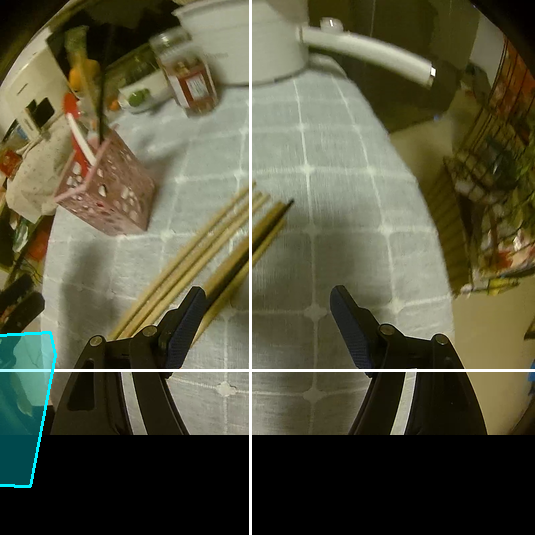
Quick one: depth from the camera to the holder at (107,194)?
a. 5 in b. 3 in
a
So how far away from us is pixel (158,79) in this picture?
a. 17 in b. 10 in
b
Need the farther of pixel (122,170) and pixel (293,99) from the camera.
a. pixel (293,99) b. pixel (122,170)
a
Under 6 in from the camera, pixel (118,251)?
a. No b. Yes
a
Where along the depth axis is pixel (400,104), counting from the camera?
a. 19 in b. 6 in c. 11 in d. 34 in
a
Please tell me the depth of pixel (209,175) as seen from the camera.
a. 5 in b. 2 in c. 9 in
c
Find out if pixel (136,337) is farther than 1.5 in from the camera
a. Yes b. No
a
